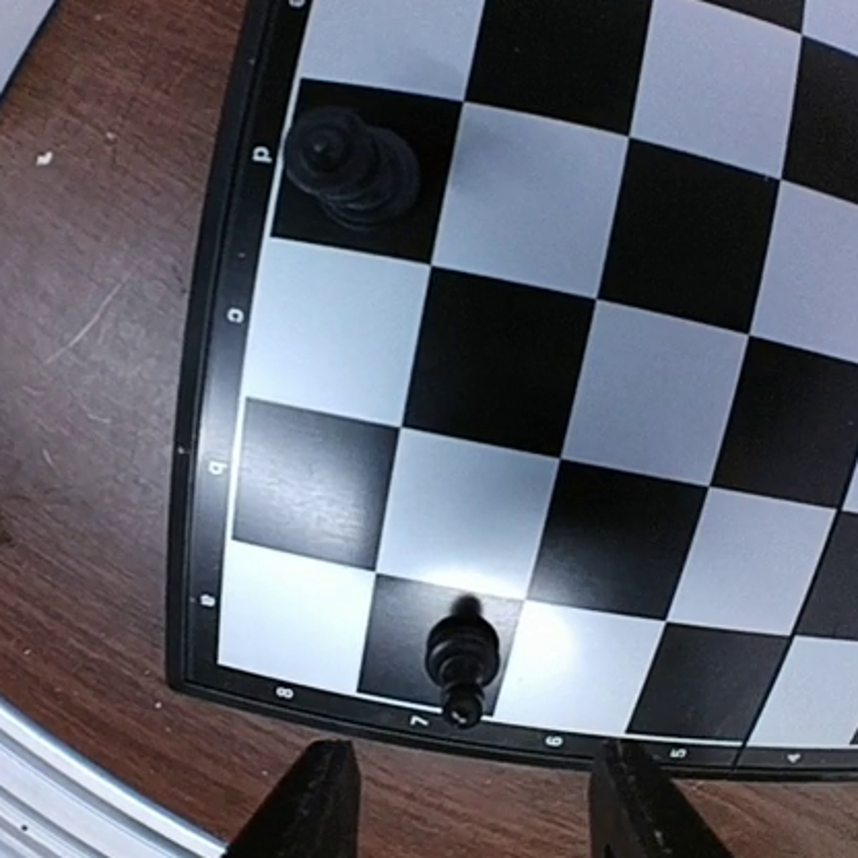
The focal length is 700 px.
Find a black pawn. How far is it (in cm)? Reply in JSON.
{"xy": [463, 661], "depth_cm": 13.7}
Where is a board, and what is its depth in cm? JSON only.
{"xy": [710, 376], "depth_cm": 13.1}
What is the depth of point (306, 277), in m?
0.13
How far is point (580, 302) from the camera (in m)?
0.13
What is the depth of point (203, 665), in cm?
14.7
